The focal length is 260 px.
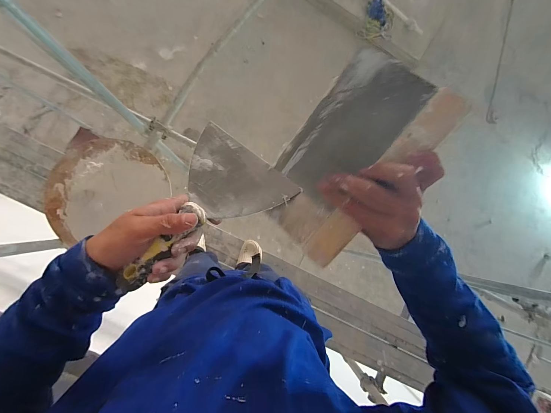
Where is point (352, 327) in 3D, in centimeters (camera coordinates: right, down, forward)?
(41.2, 64.7, 136.4)

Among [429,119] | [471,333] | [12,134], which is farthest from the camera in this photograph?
[12,134]

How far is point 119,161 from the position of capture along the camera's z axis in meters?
1.284

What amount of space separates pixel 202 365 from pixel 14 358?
0.556 feet

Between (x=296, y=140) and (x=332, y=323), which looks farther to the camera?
(x=332, y=323)

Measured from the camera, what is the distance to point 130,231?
0.787 feet

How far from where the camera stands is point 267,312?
0.373 metres

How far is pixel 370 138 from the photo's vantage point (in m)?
0.267

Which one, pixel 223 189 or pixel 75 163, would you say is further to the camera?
pixel 75 163

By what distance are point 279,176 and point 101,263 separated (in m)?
0.195

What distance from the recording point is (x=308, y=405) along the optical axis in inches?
8.70

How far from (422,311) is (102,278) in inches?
14.06

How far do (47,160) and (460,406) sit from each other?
167.9cm

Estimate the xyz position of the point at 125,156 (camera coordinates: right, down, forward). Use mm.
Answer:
(-765, -253, 1297)

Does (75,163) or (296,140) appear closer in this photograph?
(296,140)

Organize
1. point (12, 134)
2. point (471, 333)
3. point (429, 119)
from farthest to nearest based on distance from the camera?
point (12, 134) → point (471, 333) → point (429, 119)

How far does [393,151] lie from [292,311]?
0.993ft

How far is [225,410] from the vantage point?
202mm

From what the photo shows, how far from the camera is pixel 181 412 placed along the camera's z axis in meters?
0.192

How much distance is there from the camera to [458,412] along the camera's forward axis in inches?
10.03

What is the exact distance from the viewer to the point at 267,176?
0.948 ft

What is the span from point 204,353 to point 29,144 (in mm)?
1565

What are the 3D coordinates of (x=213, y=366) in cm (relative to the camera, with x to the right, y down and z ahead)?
(-5.9, 15.2, 24.3)
